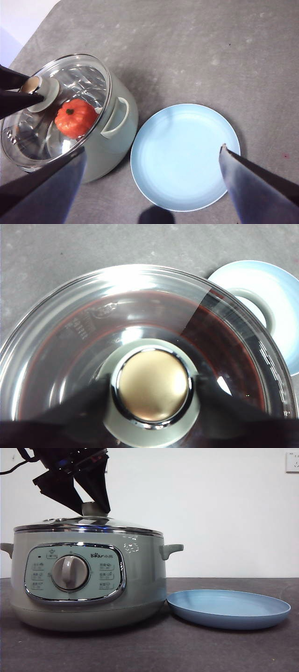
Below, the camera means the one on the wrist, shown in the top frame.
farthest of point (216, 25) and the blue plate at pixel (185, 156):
Point (216, 25)
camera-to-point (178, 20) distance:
58.6 centimetres
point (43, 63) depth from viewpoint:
72.7 centimetres
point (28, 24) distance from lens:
119.6 centimetres
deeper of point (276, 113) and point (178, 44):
Point (178, 44)
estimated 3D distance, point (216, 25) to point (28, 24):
112.8 centimetres
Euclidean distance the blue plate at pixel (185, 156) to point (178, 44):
29.4 centimetres
